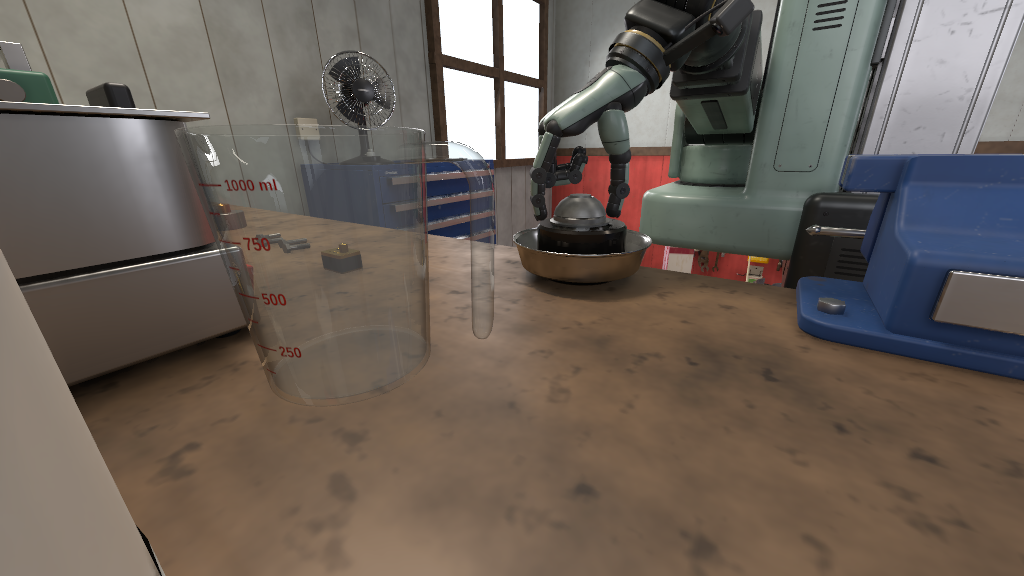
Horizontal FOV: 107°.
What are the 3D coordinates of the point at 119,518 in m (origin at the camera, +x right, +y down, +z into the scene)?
(-0.029, 0.017, 0.028)

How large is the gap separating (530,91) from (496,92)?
0.440 m

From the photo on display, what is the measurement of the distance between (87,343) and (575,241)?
357 millimetres

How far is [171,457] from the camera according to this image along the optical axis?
0.590 feet

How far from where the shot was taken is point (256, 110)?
1367mm

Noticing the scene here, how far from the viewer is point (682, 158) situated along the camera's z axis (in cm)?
75.8

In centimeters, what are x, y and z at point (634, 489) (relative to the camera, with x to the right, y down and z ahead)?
(5.1, 8.4, 15.9)

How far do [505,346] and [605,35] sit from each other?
3.076 metres

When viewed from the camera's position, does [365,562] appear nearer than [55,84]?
Yes

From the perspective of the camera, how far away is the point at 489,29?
89.26 inches

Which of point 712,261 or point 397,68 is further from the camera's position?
point 712,261

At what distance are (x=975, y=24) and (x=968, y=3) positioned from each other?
2.3 centimetres

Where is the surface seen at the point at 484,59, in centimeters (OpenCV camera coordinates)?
(-16.5, -136.9, 227.8)

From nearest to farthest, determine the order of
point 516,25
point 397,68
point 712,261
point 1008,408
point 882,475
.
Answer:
point 882,475
point 1008,408
point 397,68
point 516,25
point 712,261

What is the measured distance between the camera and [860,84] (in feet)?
1.528

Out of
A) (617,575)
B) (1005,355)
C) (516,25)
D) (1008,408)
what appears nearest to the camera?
(617,575)

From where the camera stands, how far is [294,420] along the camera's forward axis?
20.3 cm

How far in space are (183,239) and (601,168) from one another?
299.1 centimetres

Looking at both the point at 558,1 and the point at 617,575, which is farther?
the point at 558,1

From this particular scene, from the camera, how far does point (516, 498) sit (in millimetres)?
156

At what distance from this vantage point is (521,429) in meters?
0.194

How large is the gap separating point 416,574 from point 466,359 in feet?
0.459

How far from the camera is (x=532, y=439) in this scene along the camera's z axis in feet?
0.615
